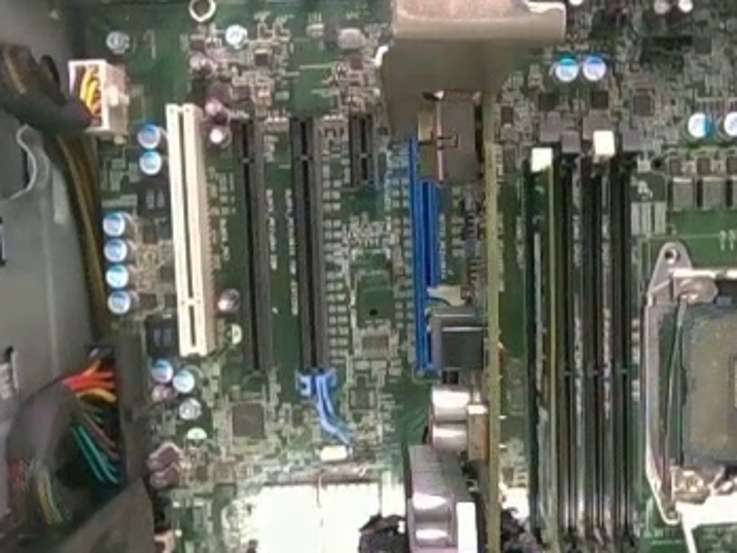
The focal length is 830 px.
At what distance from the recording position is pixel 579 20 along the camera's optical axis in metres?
0.29

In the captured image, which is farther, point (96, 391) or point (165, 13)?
point (165, 13)

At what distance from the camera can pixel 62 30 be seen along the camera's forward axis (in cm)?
29.2

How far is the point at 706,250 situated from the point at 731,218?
0.01 metres

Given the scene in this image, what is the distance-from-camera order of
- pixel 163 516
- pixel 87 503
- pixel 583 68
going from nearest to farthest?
1. pixel 87 503
2. pixel 583 68
3. pixel 163 516

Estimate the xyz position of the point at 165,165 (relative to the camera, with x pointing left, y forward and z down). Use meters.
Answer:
(0.071, 0.297, -0.039)

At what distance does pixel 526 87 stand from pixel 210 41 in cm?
11.2

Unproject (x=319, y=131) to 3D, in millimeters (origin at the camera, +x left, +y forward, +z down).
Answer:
(17, 296, -51)

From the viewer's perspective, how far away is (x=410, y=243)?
0.30 meters

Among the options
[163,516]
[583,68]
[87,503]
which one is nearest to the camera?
[87,503]

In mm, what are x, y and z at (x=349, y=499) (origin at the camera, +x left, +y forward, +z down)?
(7, 302, 81)

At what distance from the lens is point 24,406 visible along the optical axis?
9.73 inches

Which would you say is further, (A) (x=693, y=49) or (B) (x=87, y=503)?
(A) (x=693, y=49)

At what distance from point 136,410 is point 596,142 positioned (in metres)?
0.18

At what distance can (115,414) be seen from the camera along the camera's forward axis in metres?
0.28

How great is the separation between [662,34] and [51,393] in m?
0.23

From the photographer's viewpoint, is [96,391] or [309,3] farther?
[309,3]

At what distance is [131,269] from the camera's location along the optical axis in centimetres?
29.9

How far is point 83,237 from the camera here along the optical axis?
0.30m

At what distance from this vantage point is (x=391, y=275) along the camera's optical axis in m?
0.30

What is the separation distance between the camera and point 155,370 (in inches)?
11.67

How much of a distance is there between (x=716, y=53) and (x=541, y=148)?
0.07 meters

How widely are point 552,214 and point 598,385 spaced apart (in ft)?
0.23
